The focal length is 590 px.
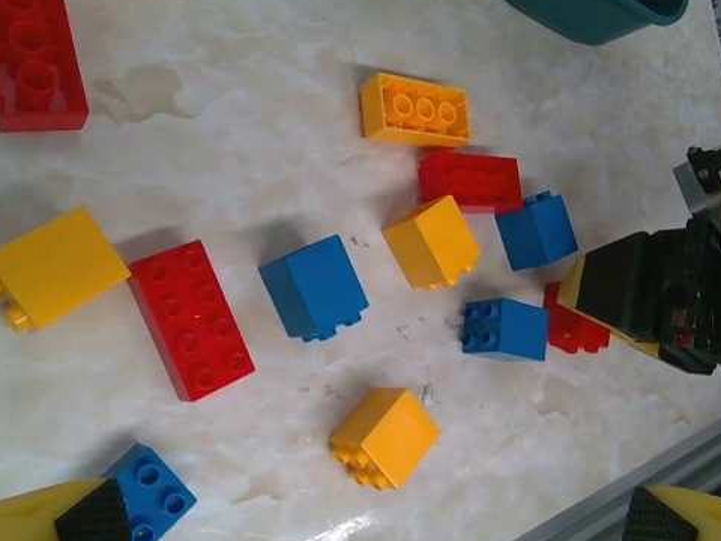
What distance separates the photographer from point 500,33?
1.372ft

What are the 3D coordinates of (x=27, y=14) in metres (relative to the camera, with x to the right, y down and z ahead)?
(-0.128, -0.099, 0.233)

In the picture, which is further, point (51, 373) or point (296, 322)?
point (296, 322)

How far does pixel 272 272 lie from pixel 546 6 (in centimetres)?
28.4

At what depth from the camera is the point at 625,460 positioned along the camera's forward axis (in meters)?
0.424

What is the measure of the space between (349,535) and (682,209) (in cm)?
41.1

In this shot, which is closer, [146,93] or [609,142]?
[146,93]

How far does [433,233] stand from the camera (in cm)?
31.5

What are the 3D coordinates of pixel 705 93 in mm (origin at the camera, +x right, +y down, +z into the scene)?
(335, -171, 571)

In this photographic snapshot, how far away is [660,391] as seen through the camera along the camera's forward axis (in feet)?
1.506

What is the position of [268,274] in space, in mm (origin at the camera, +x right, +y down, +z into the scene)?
(-44, 2, 286)

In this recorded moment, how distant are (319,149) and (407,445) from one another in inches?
6.35

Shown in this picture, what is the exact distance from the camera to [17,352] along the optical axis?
0.232 m

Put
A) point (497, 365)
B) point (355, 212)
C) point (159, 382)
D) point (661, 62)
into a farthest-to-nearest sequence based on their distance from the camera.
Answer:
1. point (661, 62)
2. point (497, 365)
3. point (355, 212)
4. point (159, 382)

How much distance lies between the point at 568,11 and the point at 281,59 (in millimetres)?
220

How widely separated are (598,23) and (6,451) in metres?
0.439

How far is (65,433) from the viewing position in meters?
0.236

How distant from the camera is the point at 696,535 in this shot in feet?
0.239

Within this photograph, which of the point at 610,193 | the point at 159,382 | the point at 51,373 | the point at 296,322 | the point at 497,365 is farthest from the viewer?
the point at 610,193

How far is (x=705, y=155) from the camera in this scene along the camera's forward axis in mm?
346

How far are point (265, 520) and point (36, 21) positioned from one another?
0.763 ft

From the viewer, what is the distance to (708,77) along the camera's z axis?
0.580 meters

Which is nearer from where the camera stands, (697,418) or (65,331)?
(65,331)
